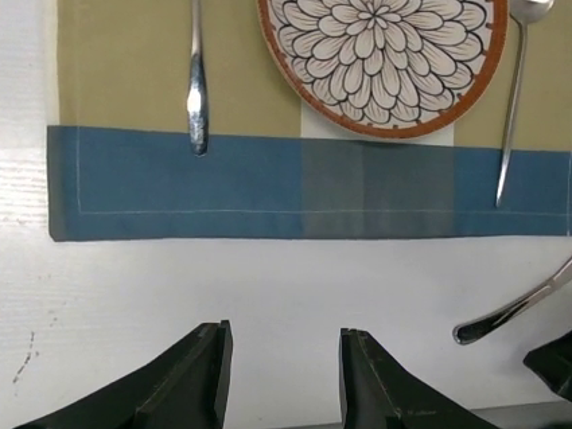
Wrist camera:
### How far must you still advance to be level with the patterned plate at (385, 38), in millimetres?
340

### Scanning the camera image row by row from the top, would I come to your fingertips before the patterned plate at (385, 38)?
no

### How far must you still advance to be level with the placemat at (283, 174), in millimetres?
248

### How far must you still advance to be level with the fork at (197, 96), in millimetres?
274

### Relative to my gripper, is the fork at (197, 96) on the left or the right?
left

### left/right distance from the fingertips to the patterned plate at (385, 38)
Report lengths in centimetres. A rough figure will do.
right: 7

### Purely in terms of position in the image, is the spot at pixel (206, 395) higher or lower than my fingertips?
lower

